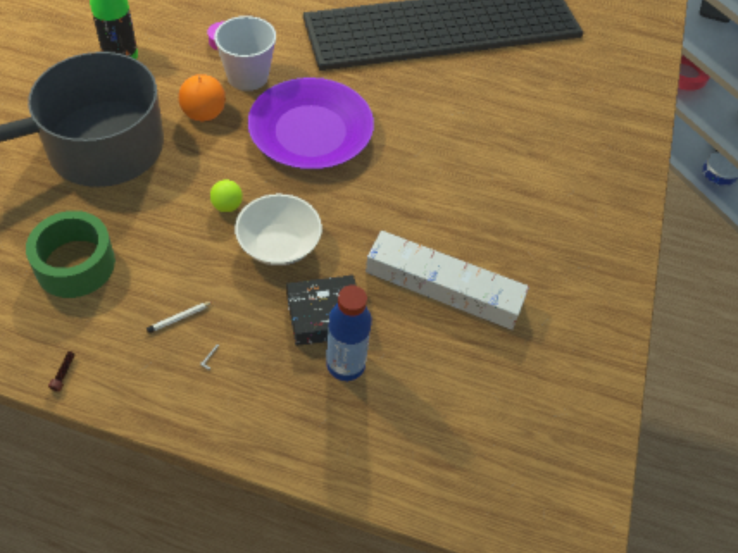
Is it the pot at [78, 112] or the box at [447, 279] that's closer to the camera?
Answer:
box
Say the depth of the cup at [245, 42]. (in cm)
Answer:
124.7
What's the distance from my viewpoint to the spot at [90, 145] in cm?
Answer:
104.9
